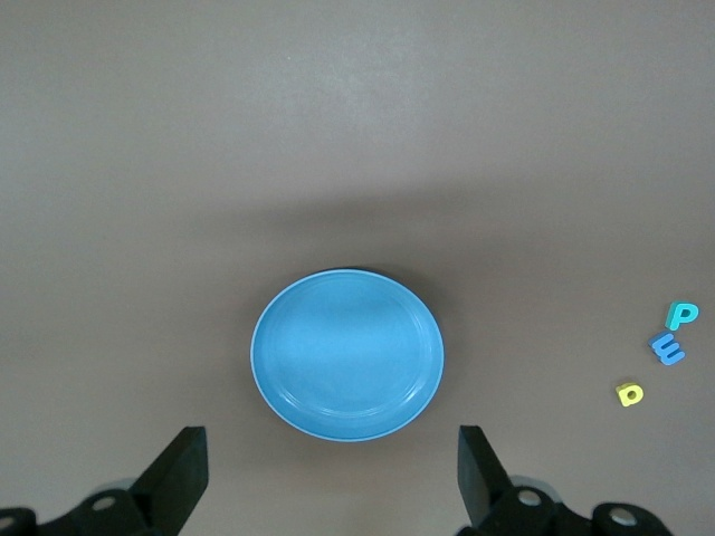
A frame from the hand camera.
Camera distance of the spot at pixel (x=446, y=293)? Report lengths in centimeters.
about 44.7 centimetres
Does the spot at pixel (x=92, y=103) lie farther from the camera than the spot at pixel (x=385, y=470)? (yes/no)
no
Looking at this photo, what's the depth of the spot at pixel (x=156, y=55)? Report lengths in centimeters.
about 38.3 centimetres
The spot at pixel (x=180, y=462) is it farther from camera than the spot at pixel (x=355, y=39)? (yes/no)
no
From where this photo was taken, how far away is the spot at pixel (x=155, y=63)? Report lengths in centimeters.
about 38.4 centimetres
